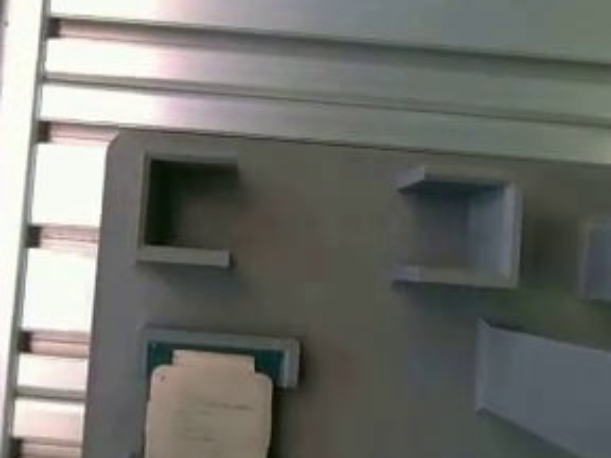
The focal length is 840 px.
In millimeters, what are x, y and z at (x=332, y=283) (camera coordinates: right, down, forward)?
(9, 20, 310)

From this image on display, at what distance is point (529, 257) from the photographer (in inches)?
12.58

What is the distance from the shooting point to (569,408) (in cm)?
23.9

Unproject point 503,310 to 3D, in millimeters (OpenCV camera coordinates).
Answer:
(71, 30, 317)

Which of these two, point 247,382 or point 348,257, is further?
point 348,257

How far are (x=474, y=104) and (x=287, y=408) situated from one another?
5.21 inches

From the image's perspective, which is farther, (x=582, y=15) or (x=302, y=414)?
(x=582, y=15)

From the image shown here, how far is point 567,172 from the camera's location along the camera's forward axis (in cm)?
32.3

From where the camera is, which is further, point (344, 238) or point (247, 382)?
point (344, 238)

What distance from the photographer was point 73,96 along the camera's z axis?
0.308m

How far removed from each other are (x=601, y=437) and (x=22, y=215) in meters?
0.206

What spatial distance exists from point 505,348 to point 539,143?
82mm

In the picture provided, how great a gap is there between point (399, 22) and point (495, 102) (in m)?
0.047

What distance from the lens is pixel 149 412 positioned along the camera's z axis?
0.935ft

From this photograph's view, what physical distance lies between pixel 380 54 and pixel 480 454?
0.499 feet

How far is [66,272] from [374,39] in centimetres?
14.4

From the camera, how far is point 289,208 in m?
0.310

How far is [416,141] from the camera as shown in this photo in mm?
322

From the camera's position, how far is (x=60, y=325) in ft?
0.999

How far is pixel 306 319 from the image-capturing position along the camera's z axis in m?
0.309

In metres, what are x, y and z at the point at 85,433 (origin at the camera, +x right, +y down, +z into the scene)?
(-0.079, 0.074, 0.297)
